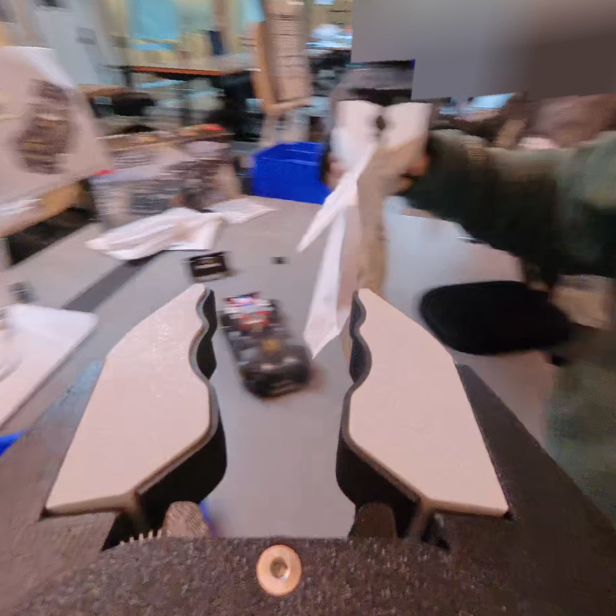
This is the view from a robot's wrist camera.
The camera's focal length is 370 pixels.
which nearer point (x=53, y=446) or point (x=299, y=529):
Point (x=53, y=446)
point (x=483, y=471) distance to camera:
6.8 centimetres
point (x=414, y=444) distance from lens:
7.2 centimetres
